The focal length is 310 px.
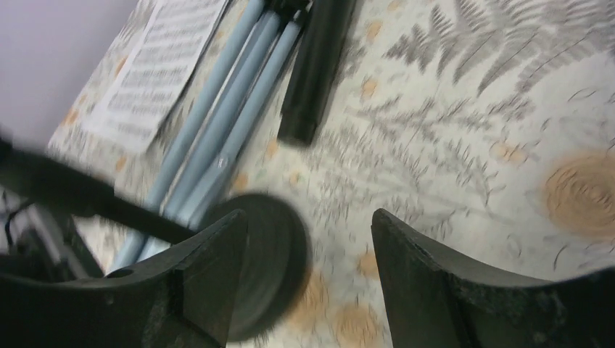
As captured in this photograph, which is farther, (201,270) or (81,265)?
(81,265)

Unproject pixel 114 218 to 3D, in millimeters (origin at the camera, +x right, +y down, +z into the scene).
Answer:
(-94, 20, 149)

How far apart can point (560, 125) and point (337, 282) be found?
15.6 cm

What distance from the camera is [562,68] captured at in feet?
0.587

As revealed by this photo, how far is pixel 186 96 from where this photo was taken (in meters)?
0.382

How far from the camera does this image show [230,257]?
119 millimetres

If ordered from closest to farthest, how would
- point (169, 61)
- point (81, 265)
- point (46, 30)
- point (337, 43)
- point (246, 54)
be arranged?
point (337, 43)
point (246, 54)
point (81, 265)
point (169, 61)
point (46, 30)

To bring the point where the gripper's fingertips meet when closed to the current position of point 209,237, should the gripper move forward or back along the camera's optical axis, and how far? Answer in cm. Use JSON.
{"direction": "back", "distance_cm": 4.5}

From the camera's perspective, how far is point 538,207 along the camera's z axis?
0.526ft

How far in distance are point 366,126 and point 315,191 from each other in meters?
0.061

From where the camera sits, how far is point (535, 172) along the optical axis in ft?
0.547

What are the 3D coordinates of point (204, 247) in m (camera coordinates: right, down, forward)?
(-0.032, 0.021, 0.095)

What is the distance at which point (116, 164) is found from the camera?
0.409 metres

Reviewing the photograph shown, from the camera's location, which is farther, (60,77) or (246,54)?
(60,77)

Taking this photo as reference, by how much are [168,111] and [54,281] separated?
0.802 ft

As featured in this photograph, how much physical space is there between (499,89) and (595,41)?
0.170 feet

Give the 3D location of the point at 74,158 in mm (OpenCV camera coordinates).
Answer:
(-372, -30, 489)

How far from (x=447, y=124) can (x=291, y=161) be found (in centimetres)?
12.0

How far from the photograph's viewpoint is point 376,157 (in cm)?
21.9

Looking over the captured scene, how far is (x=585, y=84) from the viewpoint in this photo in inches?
6.70

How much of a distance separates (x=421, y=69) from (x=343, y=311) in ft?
0.576

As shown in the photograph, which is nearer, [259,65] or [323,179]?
[323,179]

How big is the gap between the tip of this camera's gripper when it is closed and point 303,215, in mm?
83

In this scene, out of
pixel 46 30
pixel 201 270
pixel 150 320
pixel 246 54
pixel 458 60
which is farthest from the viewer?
pixel 46 30

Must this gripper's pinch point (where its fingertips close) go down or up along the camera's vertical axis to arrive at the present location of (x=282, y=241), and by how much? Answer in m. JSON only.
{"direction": "down", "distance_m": 0.025}

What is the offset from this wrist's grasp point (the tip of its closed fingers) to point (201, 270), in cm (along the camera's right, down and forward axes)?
(-3.0, 0.8, -6.0)

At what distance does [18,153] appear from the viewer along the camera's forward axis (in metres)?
0.122
